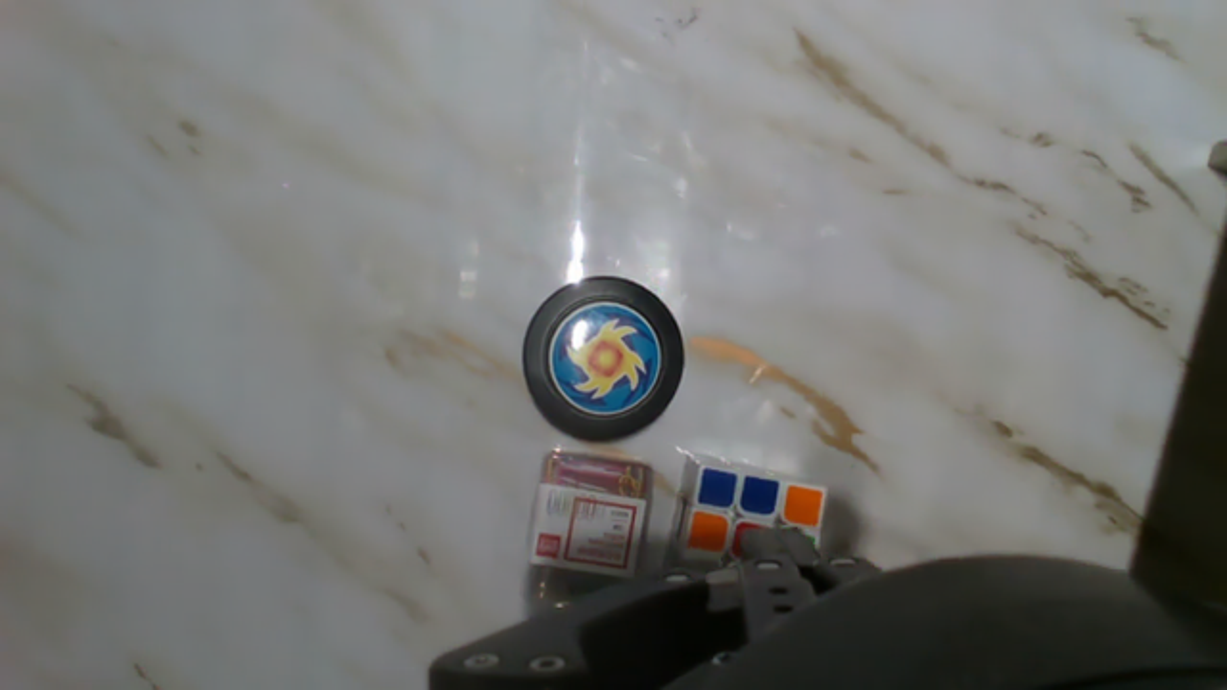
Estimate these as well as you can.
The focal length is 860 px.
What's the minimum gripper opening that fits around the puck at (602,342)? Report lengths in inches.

Around 2.8 in across.

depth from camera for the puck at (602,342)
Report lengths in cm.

It's about 38.7 cm away.

